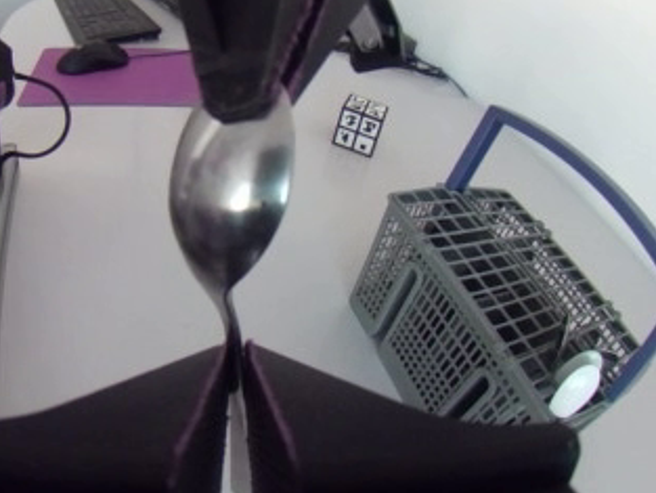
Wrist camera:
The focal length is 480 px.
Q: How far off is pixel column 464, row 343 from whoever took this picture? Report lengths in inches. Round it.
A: I'd say 12 in.
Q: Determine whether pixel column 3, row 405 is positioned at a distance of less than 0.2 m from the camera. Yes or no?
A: No
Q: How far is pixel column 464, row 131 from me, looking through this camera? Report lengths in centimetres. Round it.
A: Depth: 86 cm.
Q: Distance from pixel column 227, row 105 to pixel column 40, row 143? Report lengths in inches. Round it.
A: 22 in or so.
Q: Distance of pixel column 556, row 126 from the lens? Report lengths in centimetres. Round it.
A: 85 cm, roughly.
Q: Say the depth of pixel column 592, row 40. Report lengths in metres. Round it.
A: Estimated at 0.73 m.
